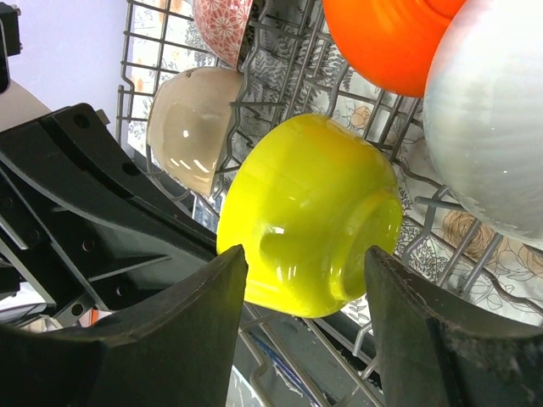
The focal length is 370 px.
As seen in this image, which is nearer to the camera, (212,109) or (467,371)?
(467,371)

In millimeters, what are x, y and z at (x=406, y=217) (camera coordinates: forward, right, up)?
(243, 93, -10)

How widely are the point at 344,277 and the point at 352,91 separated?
17.3 cm

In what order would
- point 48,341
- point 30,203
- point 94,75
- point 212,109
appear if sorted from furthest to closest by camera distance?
point 94,75
point 212,109
point 30,203
point 48,341

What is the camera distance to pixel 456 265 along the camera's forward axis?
0.720 feet

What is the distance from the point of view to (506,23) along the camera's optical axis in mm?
102

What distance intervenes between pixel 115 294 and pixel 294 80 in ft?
0.739

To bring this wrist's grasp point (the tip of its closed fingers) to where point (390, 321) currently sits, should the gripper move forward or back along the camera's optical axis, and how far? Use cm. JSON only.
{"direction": "back", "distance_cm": 4.7}

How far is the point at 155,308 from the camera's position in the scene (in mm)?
85

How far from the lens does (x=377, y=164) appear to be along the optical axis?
0.164 metres

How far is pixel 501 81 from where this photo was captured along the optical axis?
0.102 metres

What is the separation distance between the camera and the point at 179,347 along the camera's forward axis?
0.077 meters

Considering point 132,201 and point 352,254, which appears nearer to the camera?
point 352,254

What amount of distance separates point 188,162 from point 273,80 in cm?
11.6

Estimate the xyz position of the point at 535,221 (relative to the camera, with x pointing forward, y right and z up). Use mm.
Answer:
(112, 87, -6)

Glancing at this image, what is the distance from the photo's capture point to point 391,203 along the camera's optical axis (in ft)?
0.543

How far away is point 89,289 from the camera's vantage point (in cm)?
19.5

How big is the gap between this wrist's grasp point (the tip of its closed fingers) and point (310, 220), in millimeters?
13

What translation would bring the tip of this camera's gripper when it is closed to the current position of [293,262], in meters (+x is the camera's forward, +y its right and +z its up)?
(0.002, -0.004, -0.004)

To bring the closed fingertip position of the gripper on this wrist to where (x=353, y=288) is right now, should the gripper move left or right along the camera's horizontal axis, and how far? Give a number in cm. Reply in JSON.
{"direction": "right", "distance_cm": 2.3}

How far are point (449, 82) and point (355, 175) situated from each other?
0.170 feet

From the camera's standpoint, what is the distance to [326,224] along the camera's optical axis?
5.87 inches

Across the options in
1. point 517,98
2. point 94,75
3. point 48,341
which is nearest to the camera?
point 48,341

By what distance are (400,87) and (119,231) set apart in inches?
6.01

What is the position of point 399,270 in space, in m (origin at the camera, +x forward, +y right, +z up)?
(0.108, 0.039, -0.020)

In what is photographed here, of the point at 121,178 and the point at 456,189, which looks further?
the point at 121,178

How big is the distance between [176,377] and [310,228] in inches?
3.37
